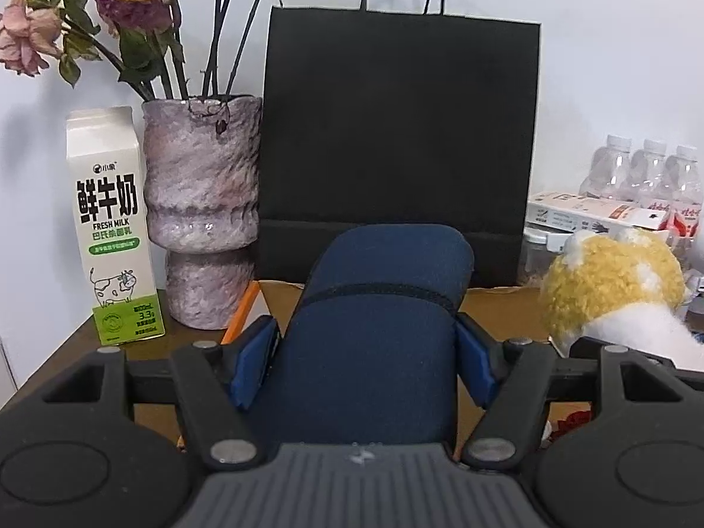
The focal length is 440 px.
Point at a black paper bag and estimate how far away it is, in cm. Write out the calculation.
Position in the image: (402, 139)
Endpoints: (264, 101), (534, 115)
Apparent span = √((534 − 264)² + (115 − 101)²) = 270 px
Actual span ≈ 24.5 cm
Distance from the camera = focal length × actual span ÷ apparent span = 440 × 24.5 ÷ 270 = 39.9 cm
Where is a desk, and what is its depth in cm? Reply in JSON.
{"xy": [65, 352], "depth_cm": 35.9}
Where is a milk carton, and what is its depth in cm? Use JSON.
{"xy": [112, 228], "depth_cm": 36.3}
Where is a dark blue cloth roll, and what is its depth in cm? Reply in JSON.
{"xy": [375, 329], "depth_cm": 12.7}
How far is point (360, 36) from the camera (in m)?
0.37
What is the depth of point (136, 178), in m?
0.37
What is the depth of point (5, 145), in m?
0.49
